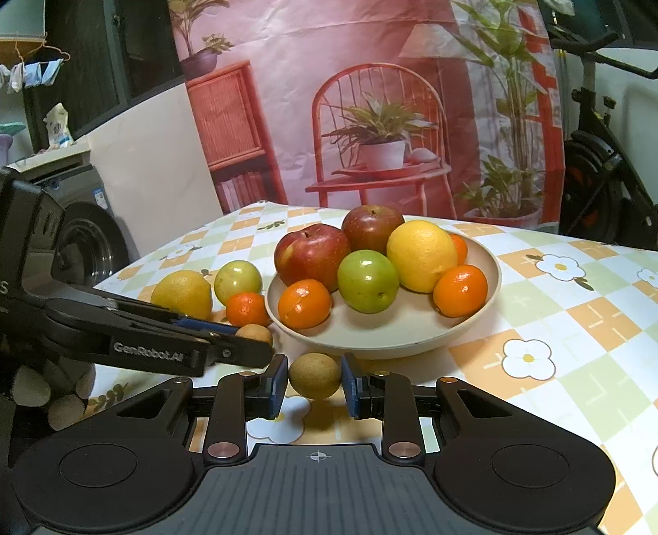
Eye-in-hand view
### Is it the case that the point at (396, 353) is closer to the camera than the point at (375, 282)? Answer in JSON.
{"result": true}

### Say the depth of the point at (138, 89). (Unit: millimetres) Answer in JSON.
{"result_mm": 1074}

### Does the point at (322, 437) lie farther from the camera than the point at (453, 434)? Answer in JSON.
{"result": true}

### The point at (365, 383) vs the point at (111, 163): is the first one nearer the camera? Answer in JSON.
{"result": true}

